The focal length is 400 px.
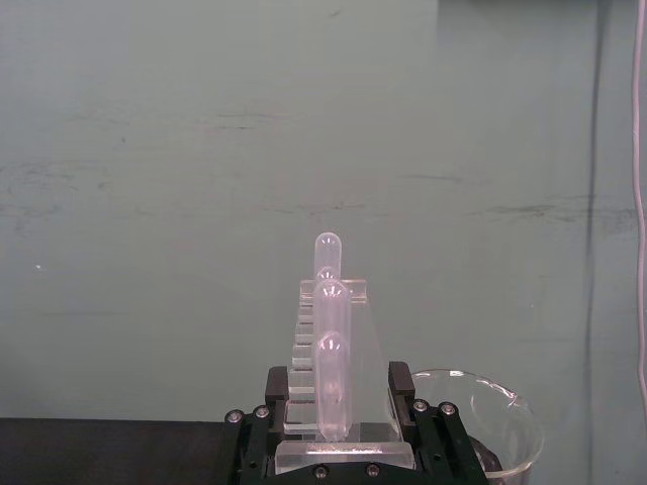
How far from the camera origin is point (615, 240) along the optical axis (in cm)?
59.4

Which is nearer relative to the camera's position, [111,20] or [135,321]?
[111,20]

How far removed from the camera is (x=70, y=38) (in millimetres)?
520

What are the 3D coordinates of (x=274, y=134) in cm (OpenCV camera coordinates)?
(-6.6, -14.9, 54.9)

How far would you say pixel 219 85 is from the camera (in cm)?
53.2

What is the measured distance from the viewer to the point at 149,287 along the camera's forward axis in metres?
0.639

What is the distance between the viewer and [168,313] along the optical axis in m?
0.656

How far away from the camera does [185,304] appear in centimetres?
64.8

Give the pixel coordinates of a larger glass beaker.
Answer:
(475, 429)

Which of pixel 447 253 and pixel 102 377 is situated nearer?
pixel 447 253

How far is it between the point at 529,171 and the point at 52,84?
26.52 inches

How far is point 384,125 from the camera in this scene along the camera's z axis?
0.544m

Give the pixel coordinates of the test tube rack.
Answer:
(331, 354)

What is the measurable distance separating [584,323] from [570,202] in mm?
211

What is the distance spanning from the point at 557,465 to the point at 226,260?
2.367 ft

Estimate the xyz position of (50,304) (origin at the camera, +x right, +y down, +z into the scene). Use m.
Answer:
(-0.452, 0.102, 0.656)

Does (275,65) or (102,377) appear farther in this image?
(102,377)

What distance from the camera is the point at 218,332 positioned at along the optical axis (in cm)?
66.5

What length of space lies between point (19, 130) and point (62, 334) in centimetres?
33.8
